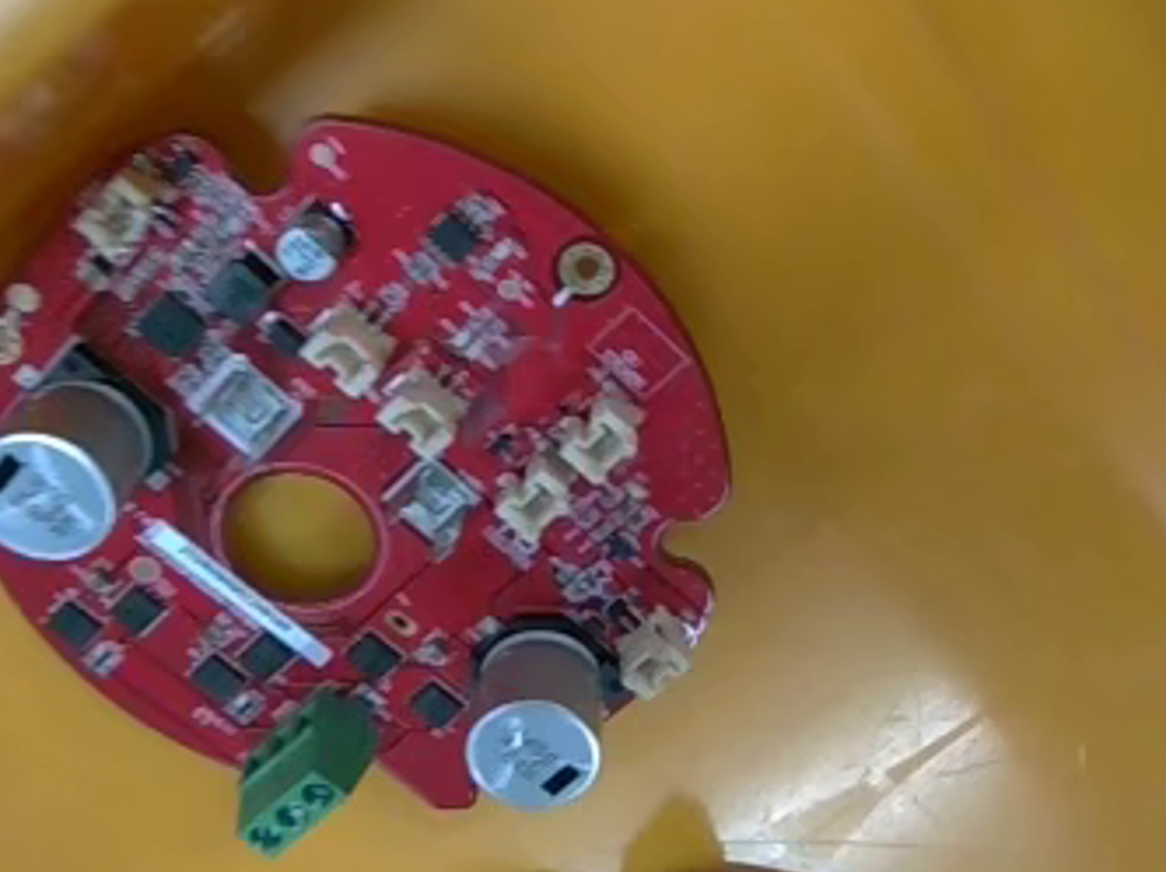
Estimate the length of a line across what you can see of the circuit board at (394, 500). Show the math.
True span ~ 8.9 cm
Edges: (66, 214), (626, 702)
Span in the image = sqrt((626 - 66)**2 + (702 - 214)**2) = 743 px
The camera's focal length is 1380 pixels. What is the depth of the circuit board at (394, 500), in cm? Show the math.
Depth = focal length * true span / span in the image = 1380 * 8.9 / 743 = 16.5 cm
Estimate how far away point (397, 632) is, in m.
0.17
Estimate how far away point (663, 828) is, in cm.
19.6
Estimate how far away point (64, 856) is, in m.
0.19
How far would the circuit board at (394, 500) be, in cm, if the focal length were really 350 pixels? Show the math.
Depth = focal length * true span / span in the image = 350 * 8.9 / 743 = 4.2 cm
